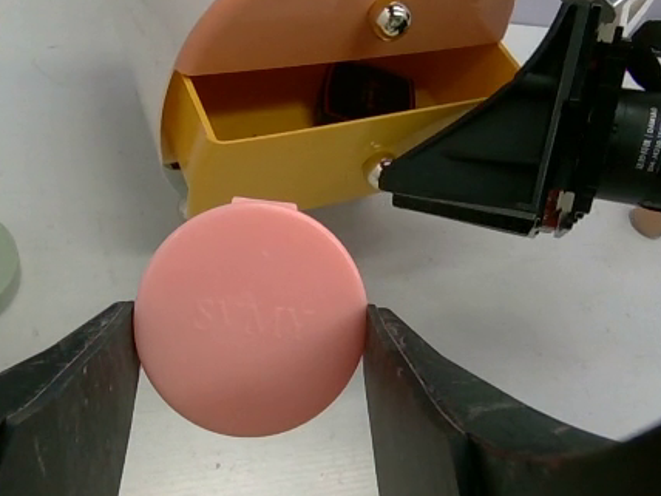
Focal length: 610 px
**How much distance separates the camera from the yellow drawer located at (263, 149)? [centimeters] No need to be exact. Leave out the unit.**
31

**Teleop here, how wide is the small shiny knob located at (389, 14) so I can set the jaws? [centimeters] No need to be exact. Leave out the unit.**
2

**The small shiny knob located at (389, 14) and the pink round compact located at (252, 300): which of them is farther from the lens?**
small shiny knob

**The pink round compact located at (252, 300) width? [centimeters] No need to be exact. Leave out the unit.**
5

